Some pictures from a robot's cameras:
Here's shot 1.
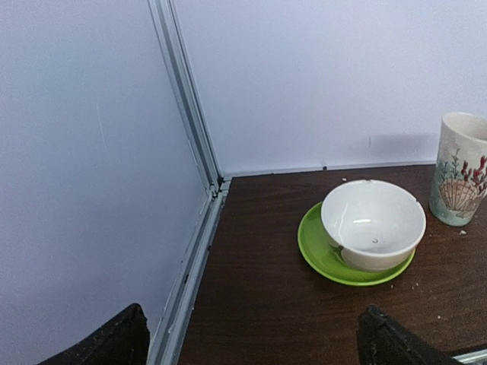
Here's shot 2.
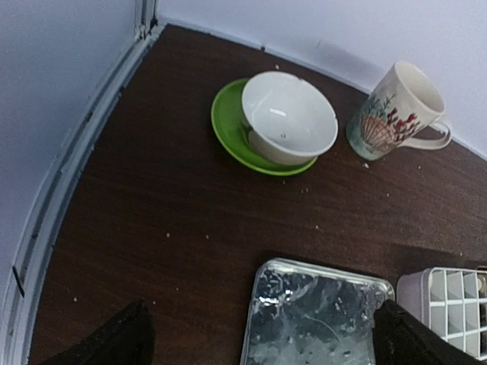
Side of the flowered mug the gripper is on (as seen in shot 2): left
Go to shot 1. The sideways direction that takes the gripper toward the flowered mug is right.
